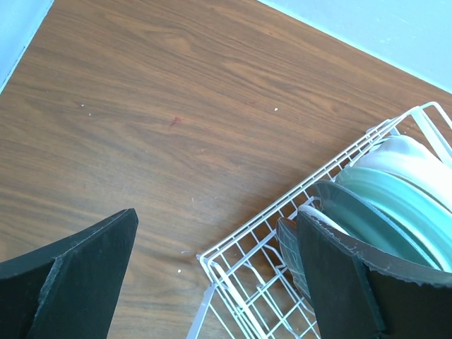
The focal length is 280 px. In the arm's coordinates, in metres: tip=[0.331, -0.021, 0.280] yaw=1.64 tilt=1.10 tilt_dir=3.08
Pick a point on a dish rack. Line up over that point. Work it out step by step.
Dish rack: at (253, 298)
Going straight down, the gripper lands at: (176, 231)
Error right in the image: about 0.117 m
Error up in the image: about -0.097 m
Image right, in the arm's axes = (cos(yaw), sin(yaw)) = (cos(1.64), sin(1.64)) = (-0.069, 0.998)
Image up, in the arm's axes = (-sin(yaw), cos(yaw)) = (-0.998, -0.069)
Move = error right * image right + error up * image up = 0.117 * (-0.069, 0.998) + (-0.097) * (-0.998, -0.069) = (0.089, 0.123) m
New position = tip + move = (0.331, -0.021) + (0.089, 0.123) = (0.420, 0.102) m
Length of the move = sqrt(0.089^2 + 0.123^2) = 0.152 m
Lined up to begin with (within 0.02 m)? 0.152 >= 0.02, so no
